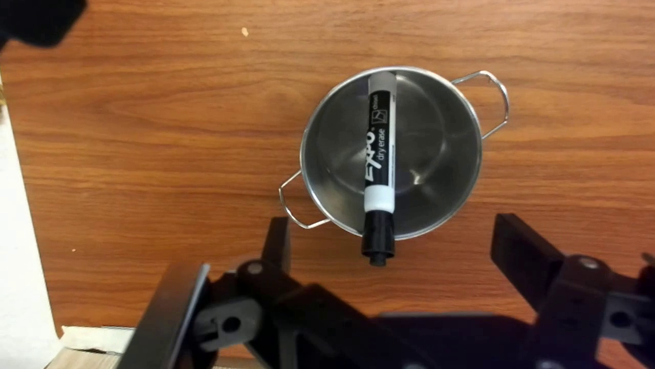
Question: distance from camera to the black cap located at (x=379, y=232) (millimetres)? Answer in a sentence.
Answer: The distance from the camera to the black cap located at (x=379, y=232) is 191 mm.

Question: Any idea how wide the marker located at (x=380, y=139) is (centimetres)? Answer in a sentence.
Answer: For the marker located at (x=380, y=139), the width is 1.6 cm.

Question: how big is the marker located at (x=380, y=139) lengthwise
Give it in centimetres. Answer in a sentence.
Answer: Physically, the marker located at (x=380, y=139) is about 10.3 cm in length.

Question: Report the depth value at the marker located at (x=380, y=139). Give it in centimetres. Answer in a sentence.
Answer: The depth of the marker located at (x=380, y=139) is 20.9 cm.

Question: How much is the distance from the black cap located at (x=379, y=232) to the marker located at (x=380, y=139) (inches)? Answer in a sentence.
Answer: The 3D distance between the black cap located at (x=379, y=232) and the marker located at (x=380, y=139) comes to 2.1 in.

